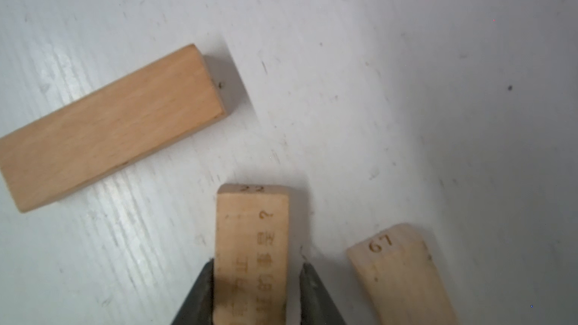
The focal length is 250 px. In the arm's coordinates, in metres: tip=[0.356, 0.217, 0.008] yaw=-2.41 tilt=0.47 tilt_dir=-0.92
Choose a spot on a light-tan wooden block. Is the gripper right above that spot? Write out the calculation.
Light-tan wooden block: at (163, 101)
Spot straight below the gripper: (255, 280)
Error right in the picture ~ -0.030 m
Error up in the picture ~ 0.061 m
Picture right, in the arm's axes = (cos(yaw), sin(yaw)) = (cos(-2.41), sin(-2.41)) = (-0.744, -0.668)
Picture up, in the arm's axes = (-sin(yaw), cos(yaw)) = (0.668, -0.744)
Move = error right * picture right + error up * picture up = -0.030 * (-0.744, -0.668) + 0.061 * (0.668, -0.744) = (0.063, -0.025) m
Goal = tip + move = (0.356, 0.217) + (0.063, -0.025) = (0.419, 0.192) m
Length of the move = sqrt(0.063**2 + (-0.025)**2) = 0.068 m
Lined up (within 0.02 m)? 0.068 >= 0.02, so no
